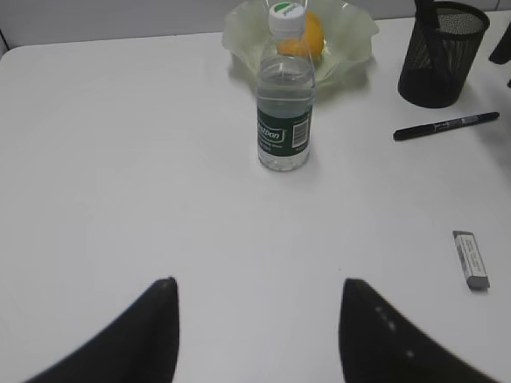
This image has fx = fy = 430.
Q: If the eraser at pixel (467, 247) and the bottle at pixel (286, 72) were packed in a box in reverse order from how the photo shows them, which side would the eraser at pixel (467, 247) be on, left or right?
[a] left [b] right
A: a
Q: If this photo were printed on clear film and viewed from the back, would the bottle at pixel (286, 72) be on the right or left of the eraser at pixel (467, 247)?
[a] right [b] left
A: a
